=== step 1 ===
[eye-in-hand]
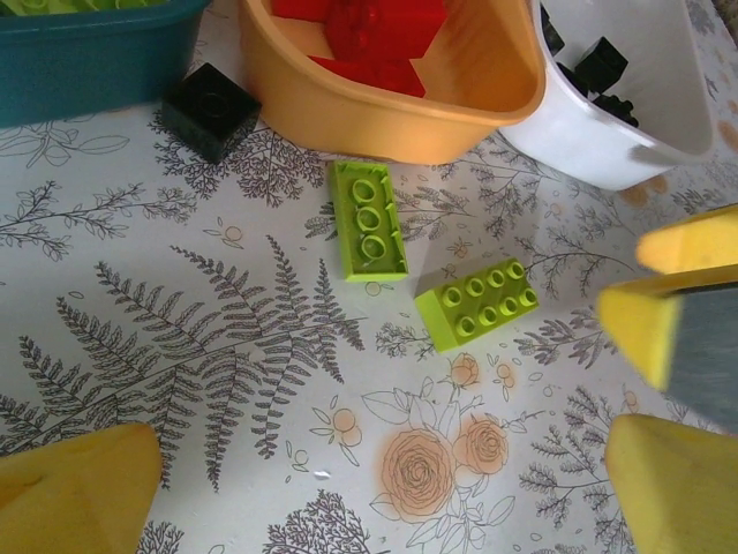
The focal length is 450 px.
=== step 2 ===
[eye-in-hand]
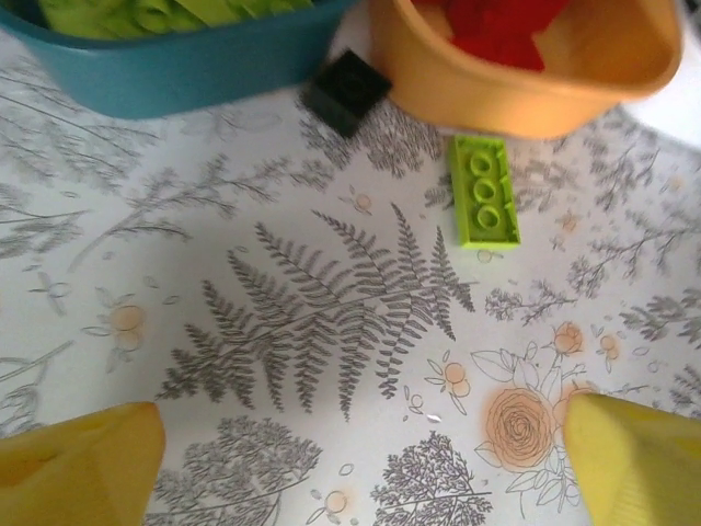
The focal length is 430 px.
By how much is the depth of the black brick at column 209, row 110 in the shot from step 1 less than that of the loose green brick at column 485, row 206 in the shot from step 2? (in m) 0.030 meters
